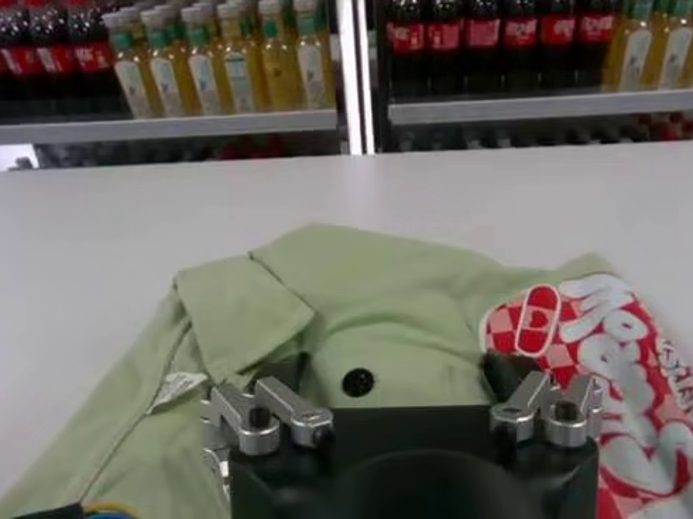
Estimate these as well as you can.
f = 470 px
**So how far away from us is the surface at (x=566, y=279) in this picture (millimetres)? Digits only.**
268

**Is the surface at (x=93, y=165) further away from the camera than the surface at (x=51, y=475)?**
Yep.

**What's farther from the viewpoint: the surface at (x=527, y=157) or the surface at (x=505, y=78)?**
surface at (x=505, y=78)

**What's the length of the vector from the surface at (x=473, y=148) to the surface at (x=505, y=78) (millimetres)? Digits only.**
191

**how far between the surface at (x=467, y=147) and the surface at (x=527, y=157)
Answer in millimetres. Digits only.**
635

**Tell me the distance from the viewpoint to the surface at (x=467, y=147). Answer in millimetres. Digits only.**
1065

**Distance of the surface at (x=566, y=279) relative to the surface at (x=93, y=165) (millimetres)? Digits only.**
1230

